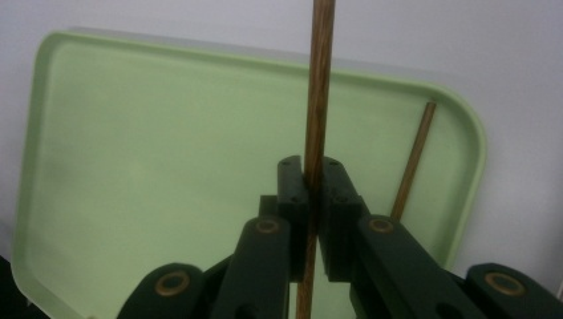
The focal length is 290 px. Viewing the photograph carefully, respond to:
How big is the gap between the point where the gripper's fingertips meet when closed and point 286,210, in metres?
0.04

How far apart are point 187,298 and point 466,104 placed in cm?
14.4

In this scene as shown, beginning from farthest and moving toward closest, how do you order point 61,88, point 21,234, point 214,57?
point 21,234 > point 61,88 > point 214,57

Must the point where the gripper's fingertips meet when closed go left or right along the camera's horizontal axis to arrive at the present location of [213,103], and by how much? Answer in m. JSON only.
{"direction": "left", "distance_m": 0.057}

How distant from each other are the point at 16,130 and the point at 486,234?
447 mm

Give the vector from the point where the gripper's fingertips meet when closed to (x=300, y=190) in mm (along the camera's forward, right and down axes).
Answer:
(-30, -3, 2)

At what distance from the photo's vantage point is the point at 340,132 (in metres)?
0.17

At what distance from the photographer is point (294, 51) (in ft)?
0.58

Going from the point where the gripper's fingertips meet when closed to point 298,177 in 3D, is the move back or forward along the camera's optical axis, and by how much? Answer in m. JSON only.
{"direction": "back", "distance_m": 0.022}

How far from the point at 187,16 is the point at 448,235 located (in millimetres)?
220

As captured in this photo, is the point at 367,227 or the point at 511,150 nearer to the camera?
the point at 367,227

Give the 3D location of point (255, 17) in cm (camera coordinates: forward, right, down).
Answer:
(18.8, -1.7, -9.3)

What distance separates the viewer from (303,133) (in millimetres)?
176

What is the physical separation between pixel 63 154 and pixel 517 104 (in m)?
0.36

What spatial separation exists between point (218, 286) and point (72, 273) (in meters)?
0.31

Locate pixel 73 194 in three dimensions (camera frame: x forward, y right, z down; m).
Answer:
(0.283, -0.205, 0.035)

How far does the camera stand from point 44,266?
1.003ft

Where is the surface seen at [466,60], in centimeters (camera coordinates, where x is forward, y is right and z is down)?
(13.9, 9.0, -4.8)

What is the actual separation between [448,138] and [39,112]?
1.188 feet

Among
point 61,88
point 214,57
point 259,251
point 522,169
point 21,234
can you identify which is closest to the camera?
point 259,251

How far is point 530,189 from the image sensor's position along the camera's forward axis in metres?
0.13

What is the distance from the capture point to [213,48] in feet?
0.67

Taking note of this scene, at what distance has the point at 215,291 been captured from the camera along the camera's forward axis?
6.0 cm

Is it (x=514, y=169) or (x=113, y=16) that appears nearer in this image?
(x=514, y=169)

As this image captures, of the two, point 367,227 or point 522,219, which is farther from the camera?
point 522,219

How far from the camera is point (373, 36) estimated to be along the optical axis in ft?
0.51

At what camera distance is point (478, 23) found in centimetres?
13.6
